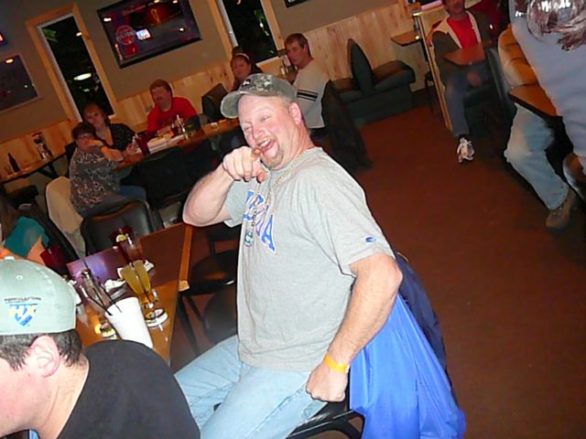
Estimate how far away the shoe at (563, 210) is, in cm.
312.5
